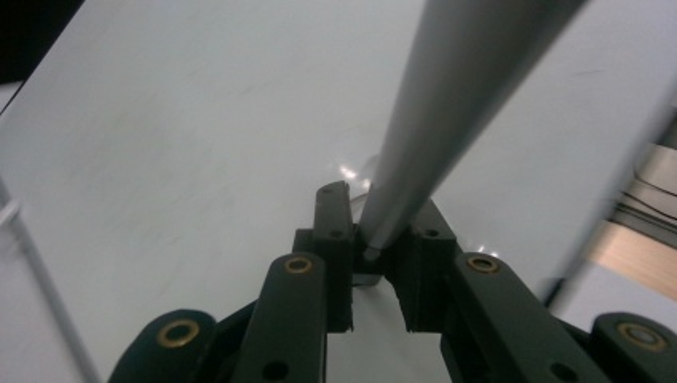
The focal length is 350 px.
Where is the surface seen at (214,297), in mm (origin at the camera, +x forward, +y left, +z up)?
(145, 52, -45)

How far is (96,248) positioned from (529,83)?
220 millimetres

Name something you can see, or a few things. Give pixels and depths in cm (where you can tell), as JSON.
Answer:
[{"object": "board", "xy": [200, 144], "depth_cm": 18.0}, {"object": "grey marker", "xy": [447, 102]}]

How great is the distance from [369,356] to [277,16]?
172mm

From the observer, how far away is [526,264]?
10.4cm

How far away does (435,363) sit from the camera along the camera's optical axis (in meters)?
0.105

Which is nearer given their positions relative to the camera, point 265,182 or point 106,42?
point 265,182

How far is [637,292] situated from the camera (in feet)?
0.836

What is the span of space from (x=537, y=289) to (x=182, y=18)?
9.74 inches

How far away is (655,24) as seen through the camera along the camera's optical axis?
11.0 centimetres

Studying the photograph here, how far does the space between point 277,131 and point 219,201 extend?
0.042m

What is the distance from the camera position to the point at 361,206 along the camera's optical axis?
4.74 inches

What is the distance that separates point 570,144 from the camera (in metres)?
0.109

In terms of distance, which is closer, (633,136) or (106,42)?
(633,136)

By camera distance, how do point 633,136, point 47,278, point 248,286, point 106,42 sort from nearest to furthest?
point 633,136 → point 248,286 → point 47,278 → point 106,42

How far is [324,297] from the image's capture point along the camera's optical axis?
63 mm

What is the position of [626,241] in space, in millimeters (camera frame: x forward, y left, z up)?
(318, -267, -47)

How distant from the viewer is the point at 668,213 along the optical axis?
3.958ft
